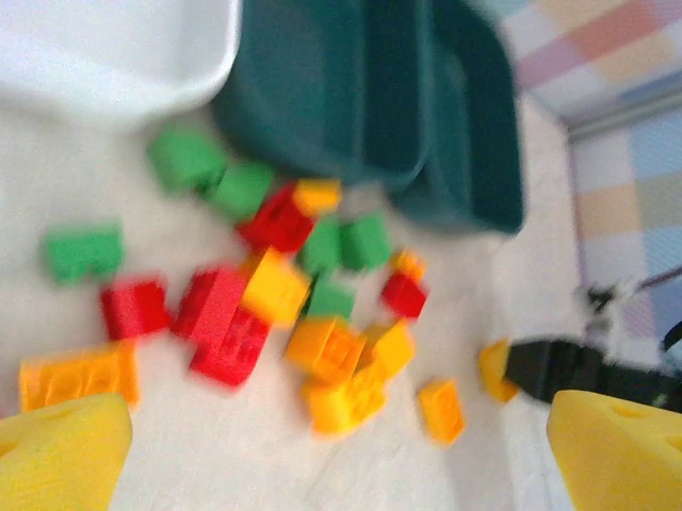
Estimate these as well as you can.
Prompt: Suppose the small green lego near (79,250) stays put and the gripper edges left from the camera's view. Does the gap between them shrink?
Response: yes

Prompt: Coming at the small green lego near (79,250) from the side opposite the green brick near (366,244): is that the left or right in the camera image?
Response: left

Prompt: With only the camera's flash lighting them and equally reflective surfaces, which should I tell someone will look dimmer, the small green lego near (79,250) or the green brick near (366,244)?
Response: the green brick

